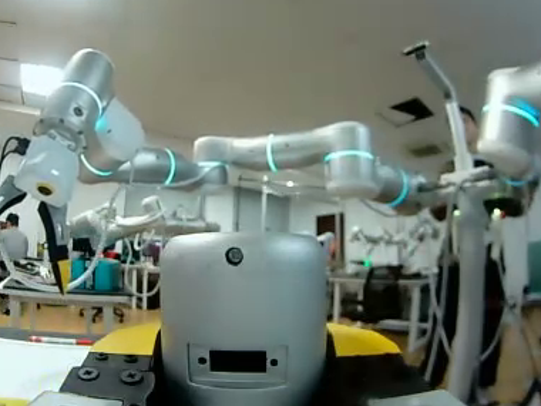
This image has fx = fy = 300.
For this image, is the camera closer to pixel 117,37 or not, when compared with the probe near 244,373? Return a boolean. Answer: false
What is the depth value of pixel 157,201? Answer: 1.52 metres
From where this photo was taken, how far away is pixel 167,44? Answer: 2.17 metres
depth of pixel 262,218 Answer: 5.10 metres
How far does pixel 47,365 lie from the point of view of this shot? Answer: 0.35 metres
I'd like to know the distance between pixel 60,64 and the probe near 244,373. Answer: 3.22 metres
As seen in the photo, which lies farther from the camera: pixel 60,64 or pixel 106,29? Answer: pixel 60,64
